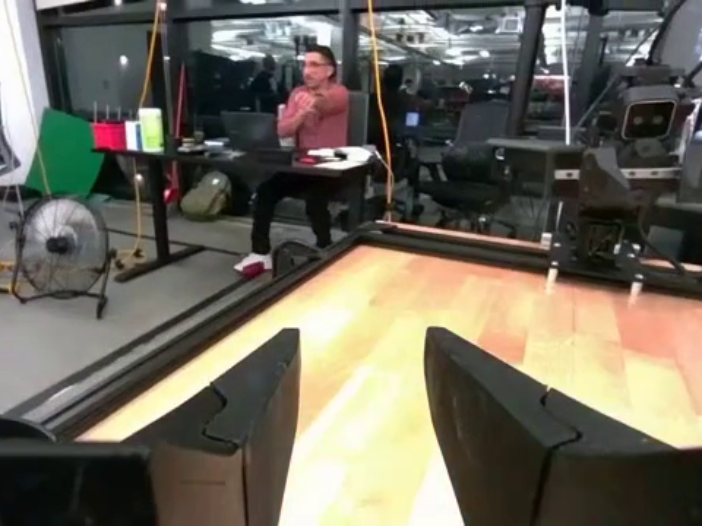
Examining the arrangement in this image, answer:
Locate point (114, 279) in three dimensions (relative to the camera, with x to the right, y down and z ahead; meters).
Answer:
(-1.503, 0.107, 2.916)

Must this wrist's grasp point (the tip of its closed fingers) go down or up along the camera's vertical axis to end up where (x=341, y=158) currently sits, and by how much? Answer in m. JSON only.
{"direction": "up", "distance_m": 0.541}

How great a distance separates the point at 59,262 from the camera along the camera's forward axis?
8.334ft

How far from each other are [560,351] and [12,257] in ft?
11.651

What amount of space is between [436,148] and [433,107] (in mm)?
367

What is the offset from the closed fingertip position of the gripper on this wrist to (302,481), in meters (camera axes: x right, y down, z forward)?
(-0.038, 0.130, 0.212)

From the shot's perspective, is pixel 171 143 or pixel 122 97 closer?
pixel 171 143

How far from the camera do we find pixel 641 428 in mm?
396

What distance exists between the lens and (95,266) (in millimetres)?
2553

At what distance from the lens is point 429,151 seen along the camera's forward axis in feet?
10.420

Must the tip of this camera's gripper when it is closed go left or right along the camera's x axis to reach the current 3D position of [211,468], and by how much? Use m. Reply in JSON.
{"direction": "left", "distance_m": 0.017}

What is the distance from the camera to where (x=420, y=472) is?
336 mm

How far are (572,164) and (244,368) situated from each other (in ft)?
1.806

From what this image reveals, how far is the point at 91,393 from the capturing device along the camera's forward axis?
37.5cm

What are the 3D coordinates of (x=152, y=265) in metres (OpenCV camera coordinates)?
(-1.345, 0.015, 3.129)

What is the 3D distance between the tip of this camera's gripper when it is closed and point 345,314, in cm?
46.1

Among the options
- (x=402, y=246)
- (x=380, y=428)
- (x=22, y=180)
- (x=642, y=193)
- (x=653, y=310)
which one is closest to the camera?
(x=380, y=428)

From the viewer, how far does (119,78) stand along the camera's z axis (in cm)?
376.3

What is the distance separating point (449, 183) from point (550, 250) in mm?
2246

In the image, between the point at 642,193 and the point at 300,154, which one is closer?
the point at 642,193

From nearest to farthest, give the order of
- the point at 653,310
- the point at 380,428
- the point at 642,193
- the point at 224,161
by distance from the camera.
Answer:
1. the point at 380,428
2. the point at 642,193
3. the point at 653,310
4. the point at 224,161

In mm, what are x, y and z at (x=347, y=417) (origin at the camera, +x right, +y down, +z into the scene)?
(-4, 127, 389)

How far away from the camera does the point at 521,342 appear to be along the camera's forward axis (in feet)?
1.728

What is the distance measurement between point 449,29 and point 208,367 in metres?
3.381

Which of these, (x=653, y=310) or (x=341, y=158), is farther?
(x=341, y=158)

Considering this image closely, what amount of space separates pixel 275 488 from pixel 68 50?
4.824 meters

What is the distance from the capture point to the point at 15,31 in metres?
3.712
